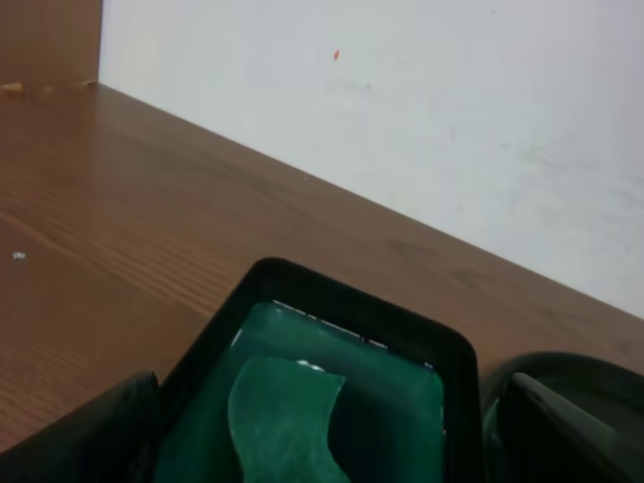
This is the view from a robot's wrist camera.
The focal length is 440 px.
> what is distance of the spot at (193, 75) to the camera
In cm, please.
about 62.0 cm
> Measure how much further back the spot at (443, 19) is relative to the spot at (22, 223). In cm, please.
about 13.9 cm
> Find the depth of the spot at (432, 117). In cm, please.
about 54.8 cm
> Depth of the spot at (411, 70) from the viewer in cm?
about 53.3 cm
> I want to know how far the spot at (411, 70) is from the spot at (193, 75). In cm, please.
about 30.5 cm
